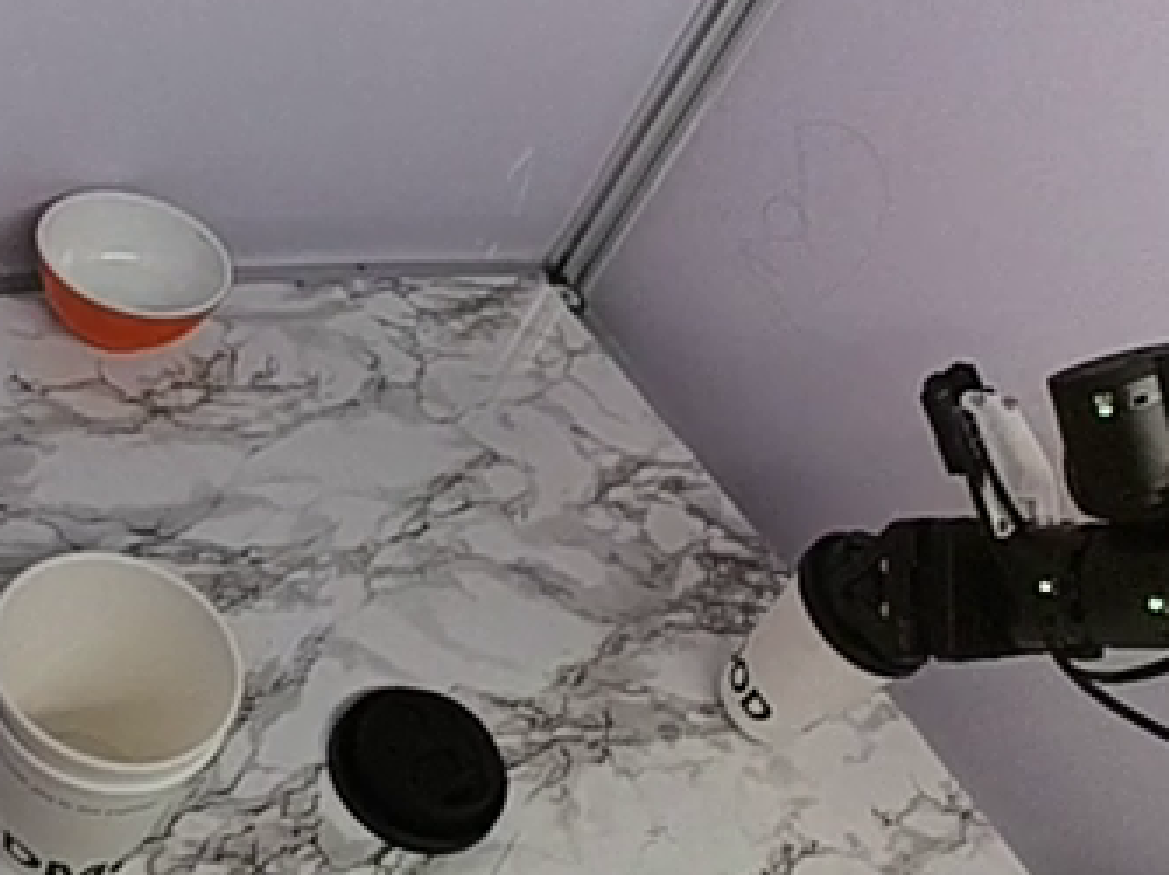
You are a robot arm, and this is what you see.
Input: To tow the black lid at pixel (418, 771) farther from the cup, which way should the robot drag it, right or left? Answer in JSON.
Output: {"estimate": "right"}
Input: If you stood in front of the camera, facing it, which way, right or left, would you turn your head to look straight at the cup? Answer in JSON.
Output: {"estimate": "right"}
